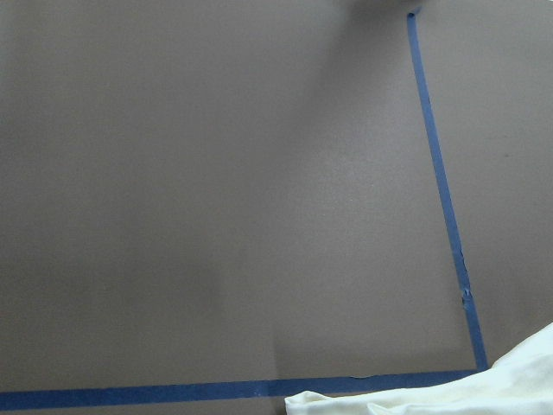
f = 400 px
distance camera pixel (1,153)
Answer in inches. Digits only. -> 11.1
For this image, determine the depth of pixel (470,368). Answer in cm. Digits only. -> 28.6
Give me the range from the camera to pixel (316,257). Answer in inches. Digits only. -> 11.7
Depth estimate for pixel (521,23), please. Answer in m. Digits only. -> 0.443
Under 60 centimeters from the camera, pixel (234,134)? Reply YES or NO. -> YES
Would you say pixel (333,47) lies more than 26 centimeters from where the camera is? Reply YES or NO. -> YES
